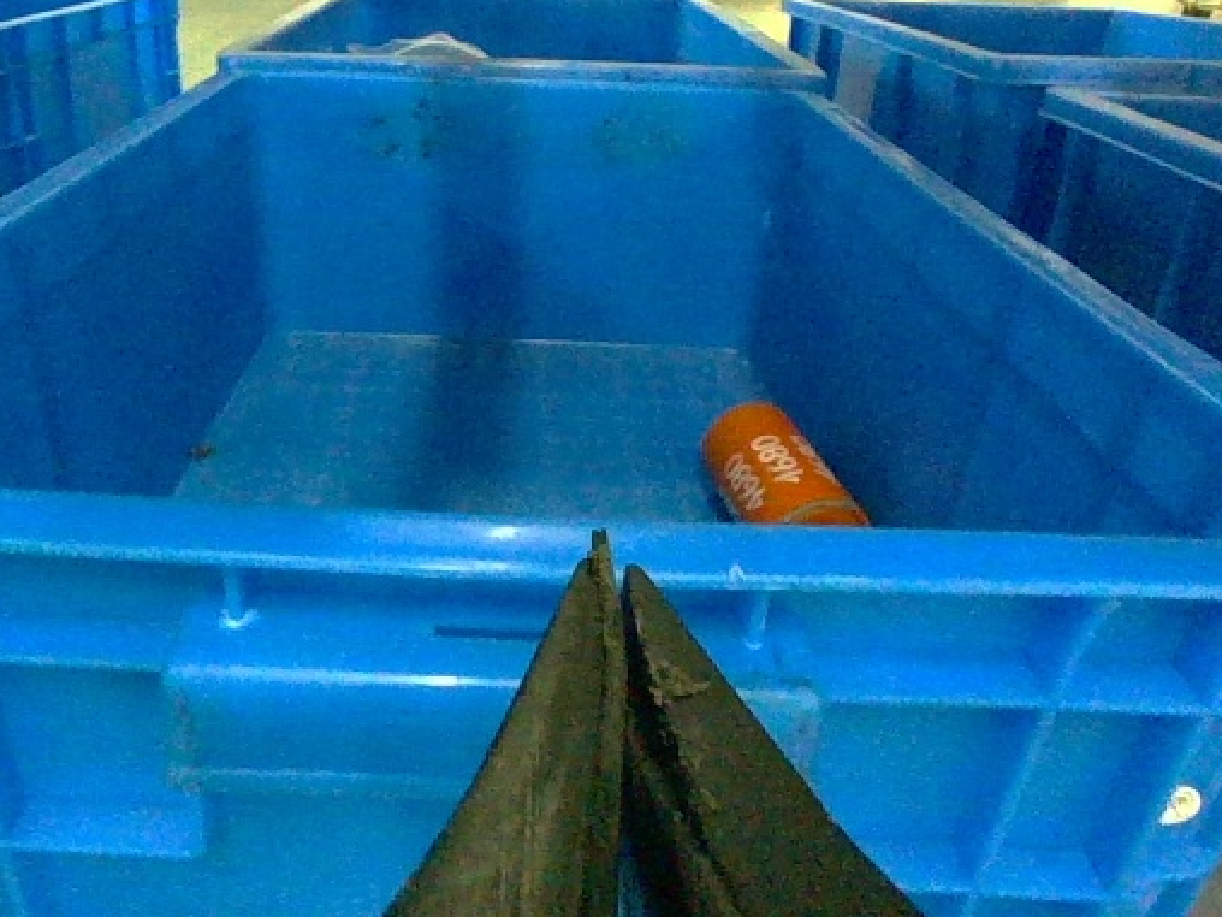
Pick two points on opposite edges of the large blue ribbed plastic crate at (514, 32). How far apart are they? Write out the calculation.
Physical size ≈ 34.5 cm
Endpoints: (276, 24), (776, 42)
Apparent size = √((776 − 276)² + (42 − 24)²) = 500 px
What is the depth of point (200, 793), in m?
0.178
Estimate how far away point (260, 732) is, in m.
0.159
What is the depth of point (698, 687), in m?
0.080
